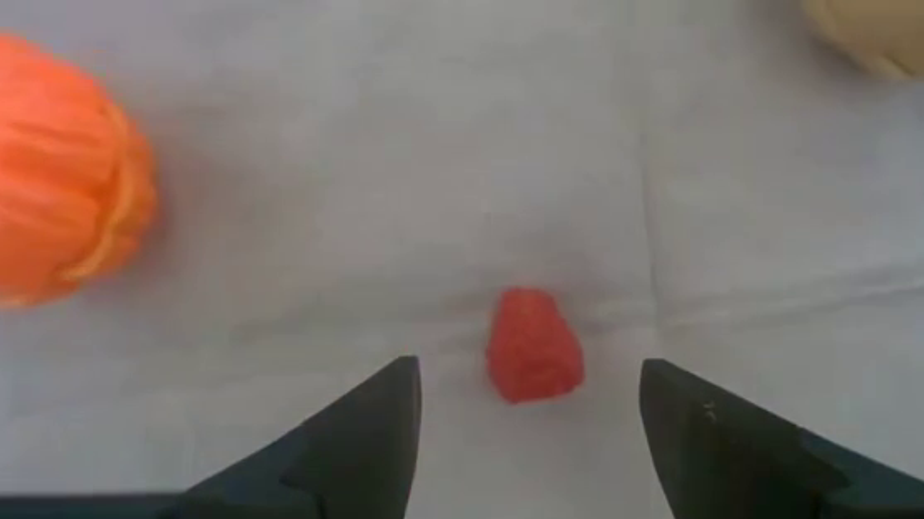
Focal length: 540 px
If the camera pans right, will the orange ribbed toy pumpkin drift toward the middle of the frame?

no

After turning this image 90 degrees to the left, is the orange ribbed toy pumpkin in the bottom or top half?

bottom

